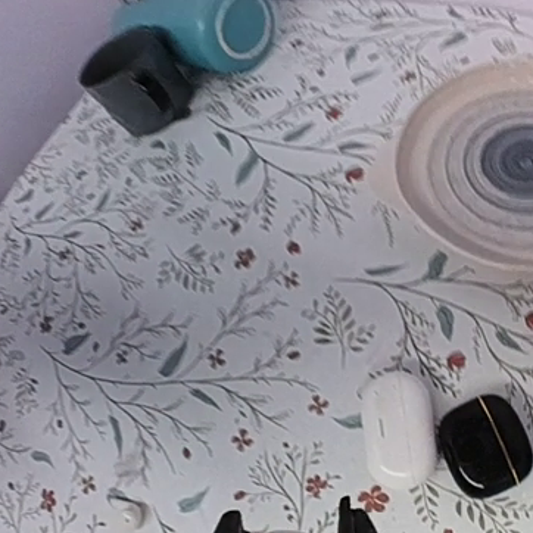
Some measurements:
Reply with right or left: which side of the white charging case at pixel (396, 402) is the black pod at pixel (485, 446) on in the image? Right
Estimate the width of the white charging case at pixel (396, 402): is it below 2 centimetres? No
